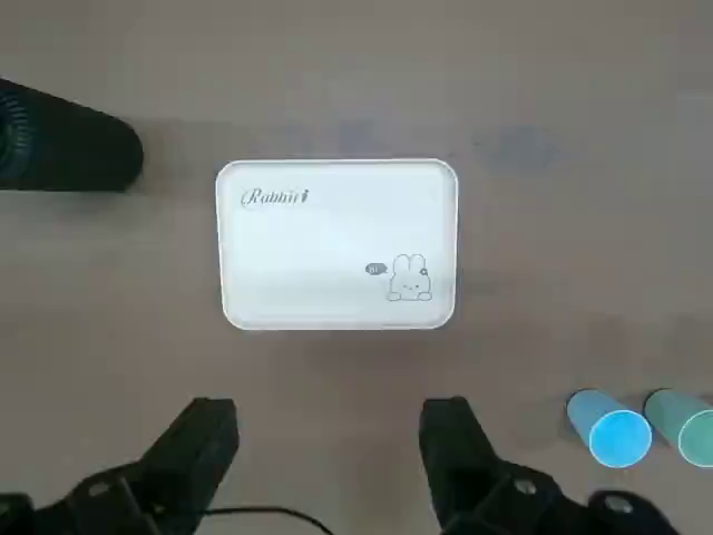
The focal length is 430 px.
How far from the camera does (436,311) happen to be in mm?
580

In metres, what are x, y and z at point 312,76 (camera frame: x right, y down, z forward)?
(-0.059, -0.243, 0.532)

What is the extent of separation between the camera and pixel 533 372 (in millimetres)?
599

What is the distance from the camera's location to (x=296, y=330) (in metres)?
0.585

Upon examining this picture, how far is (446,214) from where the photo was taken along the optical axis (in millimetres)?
558

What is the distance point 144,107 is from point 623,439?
28.82 inches

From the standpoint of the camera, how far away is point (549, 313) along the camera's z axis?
58.4cm

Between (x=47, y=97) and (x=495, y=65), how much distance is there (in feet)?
1.591

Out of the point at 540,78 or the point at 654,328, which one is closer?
the point at 540,78

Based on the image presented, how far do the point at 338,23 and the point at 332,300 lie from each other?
1.131ft

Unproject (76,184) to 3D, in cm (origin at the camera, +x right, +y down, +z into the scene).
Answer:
(-29.9, -9.2, 45.0)

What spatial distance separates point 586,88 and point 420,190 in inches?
9.51

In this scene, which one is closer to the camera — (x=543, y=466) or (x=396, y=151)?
(x=396, y=151)

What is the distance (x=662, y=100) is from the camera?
0.538m

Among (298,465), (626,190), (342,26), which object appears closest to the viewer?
(342,26)

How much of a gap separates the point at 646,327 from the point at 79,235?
0.774 m

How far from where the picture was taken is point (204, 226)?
0.562 meters

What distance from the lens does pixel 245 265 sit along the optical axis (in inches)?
22.35

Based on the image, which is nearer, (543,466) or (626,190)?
(626,190)

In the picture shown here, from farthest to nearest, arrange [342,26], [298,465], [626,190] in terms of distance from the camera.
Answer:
1. [298,465]
2. [626,190]
3. [342,26]

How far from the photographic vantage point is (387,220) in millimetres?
560

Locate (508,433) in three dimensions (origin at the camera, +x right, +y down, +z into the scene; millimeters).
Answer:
(213, 230, 613)

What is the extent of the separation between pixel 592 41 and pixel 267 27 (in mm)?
399
